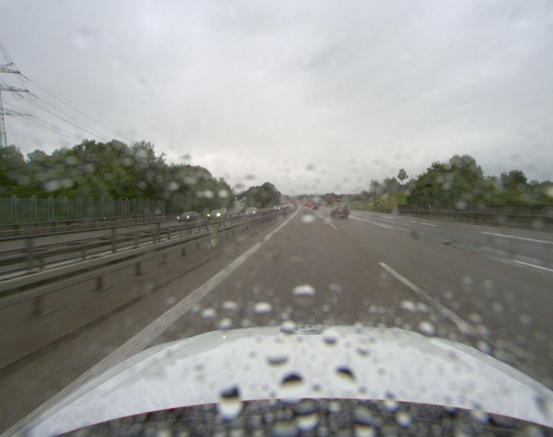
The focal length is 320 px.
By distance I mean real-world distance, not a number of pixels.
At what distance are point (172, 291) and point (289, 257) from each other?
13.7ft

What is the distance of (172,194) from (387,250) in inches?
2483

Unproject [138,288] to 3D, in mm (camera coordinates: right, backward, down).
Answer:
(-2460, -6094, 1246)

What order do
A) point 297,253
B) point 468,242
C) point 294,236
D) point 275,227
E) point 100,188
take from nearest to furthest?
point 297,253, point 468,242, point 294,236, point 275,227, point 100,188

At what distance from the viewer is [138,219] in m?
47.2

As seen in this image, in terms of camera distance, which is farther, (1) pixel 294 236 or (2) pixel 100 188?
(2) pixel 100 188

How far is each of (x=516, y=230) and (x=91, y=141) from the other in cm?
6556

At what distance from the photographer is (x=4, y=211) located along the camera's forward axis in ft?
94.7

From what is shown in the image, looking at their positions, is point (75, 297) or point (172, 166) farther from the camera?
point (172, 166)

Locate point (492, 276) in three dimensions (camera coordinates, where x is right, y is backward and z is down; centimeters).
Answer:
(461, -649, 121)

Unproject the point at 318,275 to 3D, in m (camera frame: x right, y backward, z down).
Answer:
(0.94, -7.04, 1.24)

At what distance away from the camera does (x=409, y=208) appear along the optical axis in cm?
4615

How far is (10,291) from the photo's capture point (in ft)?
13.3

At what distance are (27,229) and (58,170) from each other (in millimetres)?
32762

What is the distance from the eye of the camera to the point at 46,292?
14.7ft

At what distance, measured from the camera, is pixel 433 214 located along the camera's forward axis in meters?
36.9

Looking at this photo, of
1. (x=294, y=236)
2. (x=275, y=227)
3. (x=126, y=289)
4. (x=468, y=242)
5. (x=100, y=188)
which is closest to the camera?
(x=126, y=289)

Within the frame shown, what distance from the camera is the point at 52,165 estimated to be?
57.5m

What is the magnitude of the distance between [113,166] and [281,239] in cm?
5350

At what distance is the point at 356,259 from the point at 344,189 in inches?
1091

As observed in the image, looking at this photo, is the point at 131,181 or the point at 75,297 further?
the point at 131,181

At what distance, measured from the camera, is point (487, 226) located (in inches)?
788

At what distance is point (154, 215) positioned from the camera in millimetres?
55303
